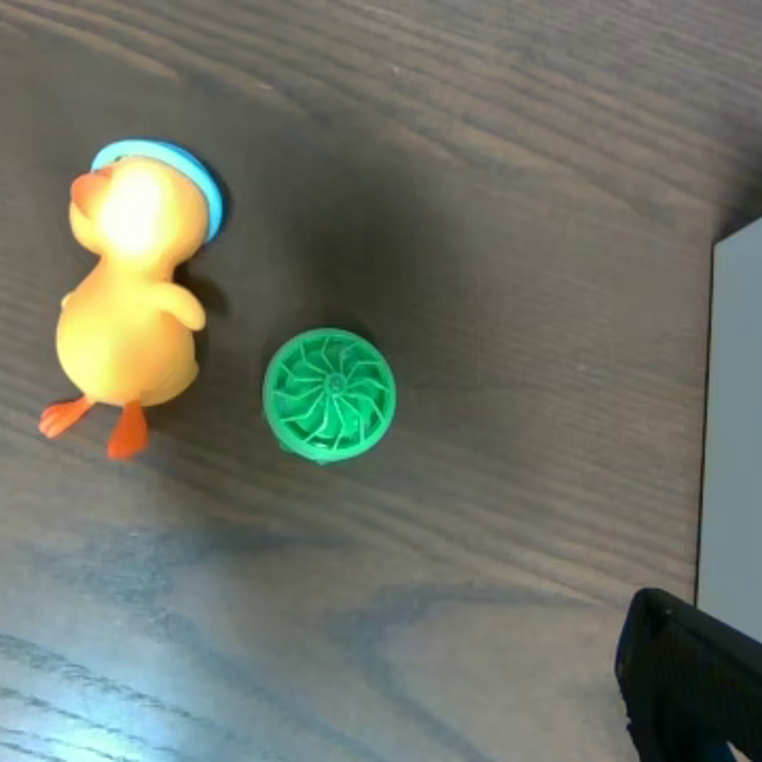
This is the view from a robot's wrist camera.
1. After rotating the image 180 degrees, would the duck be shown lower than the green toy?
Yes
2. Would a sideways shift to the camera's right take the gripper away from or toward the duck?
Away from
3. Measuring horizontal pixel position from the image's left edge, is the duck farther from that edge than the green toy?
No
